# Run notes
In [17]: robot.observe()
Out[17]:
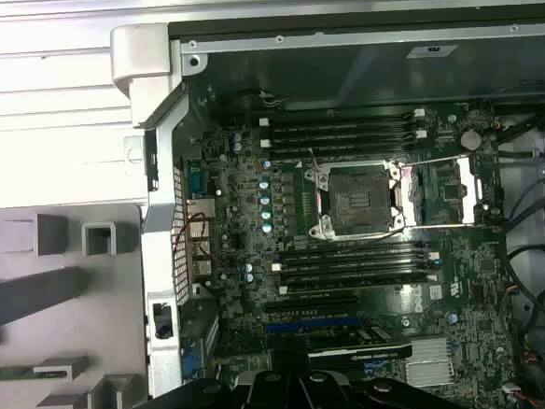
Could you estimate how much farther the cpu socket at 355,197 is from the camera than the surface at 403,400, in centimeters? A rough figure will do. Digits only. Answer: 26
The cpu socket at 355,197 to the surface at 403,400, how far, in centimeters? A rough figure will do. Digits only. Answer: 27
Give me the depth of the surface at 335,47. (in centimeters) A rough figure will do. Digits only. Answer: 22
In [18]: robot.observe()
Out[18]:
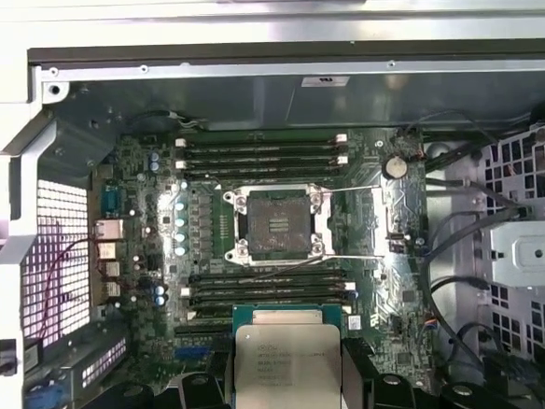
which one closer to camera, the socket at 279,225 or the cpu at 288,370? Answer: cpu
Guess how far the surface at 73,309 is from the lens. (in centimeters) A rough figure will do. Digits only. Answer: 28
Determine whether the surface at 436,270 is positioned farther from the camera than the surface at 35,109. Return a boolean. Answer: true
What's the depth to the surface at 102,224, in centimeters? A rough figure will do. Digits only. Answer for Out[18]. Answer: 32
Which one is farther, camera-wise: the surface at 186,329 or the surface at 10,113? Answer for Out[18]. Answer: surface at 186,329
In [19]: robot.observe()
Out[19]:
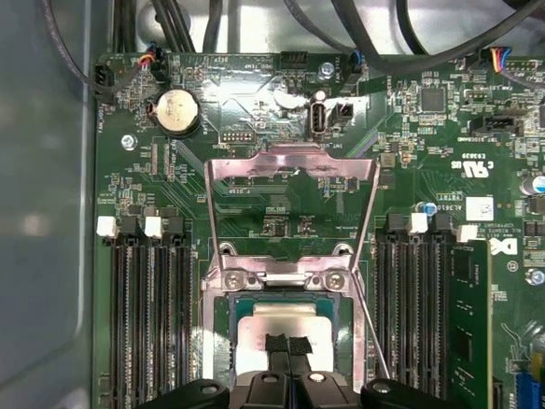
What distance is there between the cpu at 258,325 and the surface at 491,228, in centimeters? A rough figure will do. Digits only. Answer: 12
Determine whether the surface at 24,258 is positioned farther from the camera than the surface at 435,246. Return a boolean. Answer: false
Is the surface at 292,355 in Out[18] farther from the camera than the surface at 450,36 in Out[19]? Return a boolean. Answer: false
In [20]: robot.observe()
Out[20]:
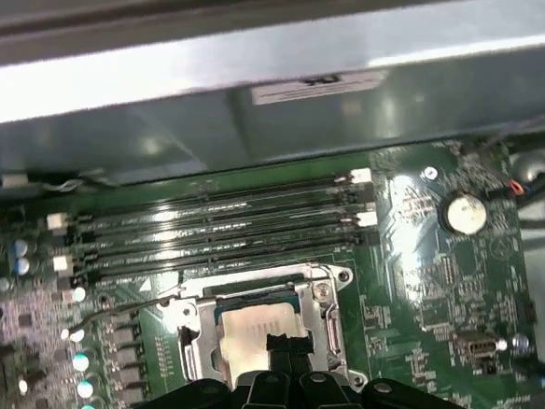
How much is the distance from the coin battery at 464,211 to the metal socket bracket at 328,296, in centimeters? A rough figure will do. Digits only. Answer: 8
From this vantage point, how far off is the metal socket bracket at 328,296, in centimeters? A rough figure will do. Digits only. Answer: 19
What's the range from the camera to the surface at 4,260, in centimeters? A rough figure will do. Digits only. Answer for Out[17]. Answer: 36
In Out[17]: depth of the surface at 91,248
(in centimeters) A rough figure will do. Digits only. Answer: 33
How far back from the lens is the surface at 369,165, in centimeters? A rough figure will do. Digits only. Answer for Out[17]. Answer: 36
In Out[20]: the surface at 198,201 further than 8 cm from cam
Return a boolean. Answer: true
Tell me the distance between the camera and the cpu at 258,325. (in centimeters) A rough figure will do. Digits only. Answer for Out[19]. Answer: 17
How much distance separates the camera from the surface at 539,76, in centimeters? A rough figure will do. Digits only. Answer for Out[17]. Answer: 31
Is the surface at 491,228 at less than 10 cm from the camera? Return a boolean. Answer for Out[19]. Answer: false
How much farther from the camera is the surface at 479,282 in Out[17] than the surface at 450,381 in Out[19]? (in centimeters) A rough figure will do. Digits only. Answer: 19
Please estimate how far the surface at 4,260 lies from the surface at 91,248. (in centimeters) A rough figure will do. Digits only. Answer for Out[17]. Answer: 10
